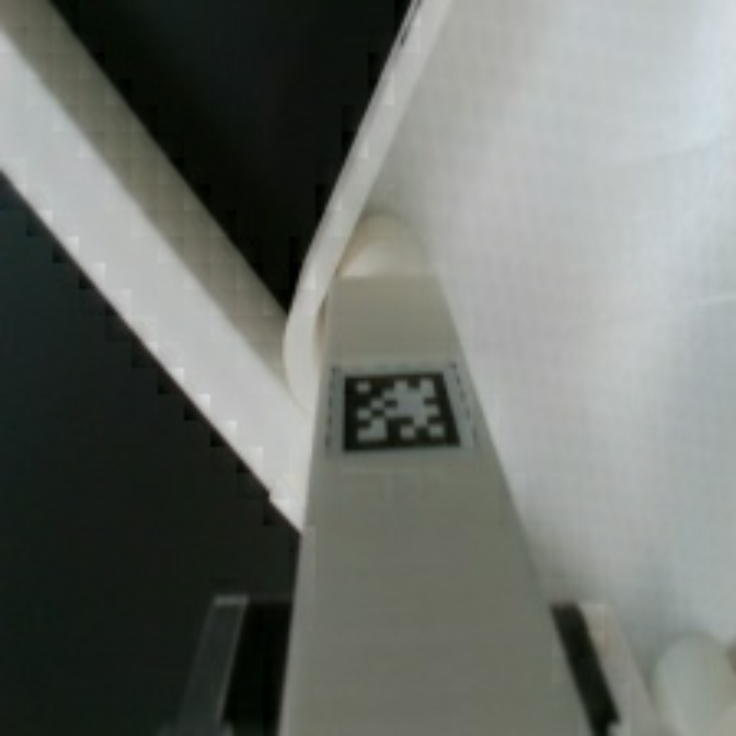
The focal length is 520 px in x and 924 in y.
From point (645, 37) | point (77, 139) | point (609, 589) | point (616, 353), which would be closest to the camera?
point (77, 139)

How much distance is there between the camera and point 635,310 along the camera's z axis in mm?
187

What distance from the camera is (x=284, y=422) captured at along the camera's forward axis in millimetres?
161

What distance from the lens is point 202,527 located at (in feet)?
0.686

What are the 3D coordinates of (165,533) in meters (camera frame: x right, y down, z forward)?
(-0.083, 0.039, 0.210)

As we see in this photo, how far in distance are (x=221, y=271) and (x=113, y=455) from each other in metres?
0.074

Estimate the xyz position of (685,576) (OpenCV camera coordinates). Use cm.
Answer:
(12.8, 4.9, 21.3)

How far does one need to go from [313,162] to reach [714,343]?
0.489 feet

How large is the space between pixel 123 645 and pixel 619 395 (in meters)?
0.210

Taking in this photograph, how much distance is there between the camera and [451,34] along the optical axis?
166 mm

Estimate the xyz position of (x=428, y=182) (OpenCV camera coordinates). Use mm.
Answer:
(19, -35, 177)

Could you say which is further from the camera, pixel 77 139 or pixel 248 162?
pixel 248 162

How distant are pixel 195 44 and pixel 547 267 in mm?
126

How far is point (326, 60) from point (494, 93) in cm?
5.5

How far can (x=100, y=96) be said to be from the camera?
6.33 inches

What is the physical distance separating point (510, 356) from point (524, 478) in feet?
0.100

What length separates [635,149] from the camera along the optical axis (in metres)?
0.174

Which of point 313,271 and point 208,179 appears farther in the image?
point 208,179

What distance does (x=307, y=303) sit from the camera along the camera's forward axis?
0.157 m

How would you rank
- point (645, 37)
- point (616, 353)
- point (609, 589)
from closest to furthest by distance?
point (645, 37), point (616, 353), point (609, 589)

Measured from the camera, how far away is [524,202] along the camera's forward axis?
0.585 ft

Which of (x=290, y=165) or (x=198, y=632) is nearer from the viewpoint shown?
(x=290, y=165)

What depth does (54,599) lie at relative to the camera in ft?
0.711
